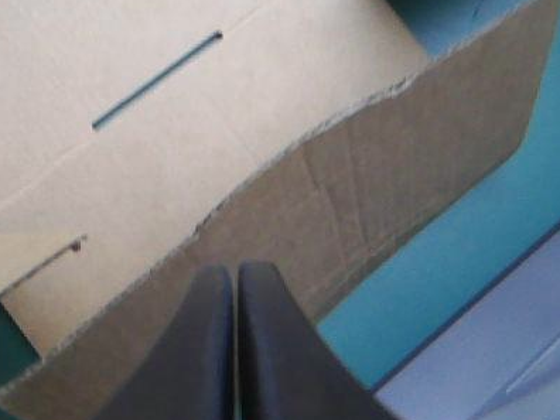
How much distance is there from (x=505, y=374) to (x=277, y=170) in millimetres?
462

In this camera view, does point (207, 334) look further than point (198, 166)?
No

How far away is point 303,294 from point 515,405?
13.05 inches

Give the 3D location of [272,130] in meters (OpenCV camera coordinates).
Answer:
(-0.003, -0.030, 0.267)

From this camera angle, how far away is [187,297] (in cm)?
10.4

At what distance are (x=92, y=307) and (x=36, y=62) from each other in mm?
93

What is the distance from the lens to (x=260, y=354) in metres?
0.090

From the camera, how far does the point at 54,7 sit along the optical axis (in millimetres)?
255

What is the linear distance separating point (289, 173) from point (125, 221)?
96 millimetres

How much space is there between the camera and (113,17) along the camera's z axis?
25.8 centimetres

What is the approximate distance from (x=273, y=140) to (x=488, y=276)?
9.5 centimetres

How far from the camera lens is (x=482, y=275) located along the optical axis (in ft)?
0.902

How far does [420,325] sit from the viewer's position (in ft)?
0.885

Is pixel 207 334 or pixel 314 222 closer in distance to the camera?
pixel 207 334

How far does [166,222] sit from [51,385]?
0.307 feet

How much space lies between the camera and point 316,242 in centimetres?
21.7

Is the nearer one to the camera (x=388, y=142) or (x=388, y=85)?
(x=388, y=142)

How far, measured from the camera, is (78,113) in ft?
0.836

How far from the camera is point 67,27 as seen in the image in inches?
10.05

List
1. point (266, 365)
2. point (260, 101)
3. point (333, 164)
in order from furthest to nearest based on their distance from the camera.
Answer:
point (260, 101)
point (333, 164)
point (266, 365)

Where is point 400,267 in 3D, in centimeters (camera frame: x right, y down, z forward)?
(4.5, 2.1, 27.0)

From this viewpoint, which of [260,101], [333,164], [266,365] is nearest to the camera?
[266,365]

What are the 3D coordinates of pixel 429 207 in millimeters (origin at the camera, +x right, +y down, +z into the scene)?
(52, -1, 254)
